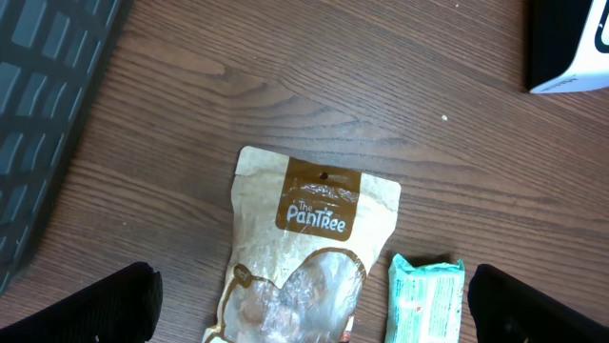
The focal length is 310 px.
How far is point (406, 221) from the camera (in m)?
0.313
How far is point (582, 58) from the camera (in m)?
0.256
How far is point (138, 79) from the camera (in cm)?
27.2
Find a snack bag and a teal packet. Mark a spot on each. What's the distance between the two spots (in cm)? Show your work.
Snack bag: at (316, 211), depth ~ 27.0 cm
Teal packet: at (425, 287), depth ~ 28.8 cm
Difference across the image ~ 12.7 cm
Depth difference = 28.8 - 27.0 = 1.8 cm
Total distance = sqrt(difference across the image**2 + depth difference**2) = sqrt(12.7**2 + 1.8**2) = 12.8 cm
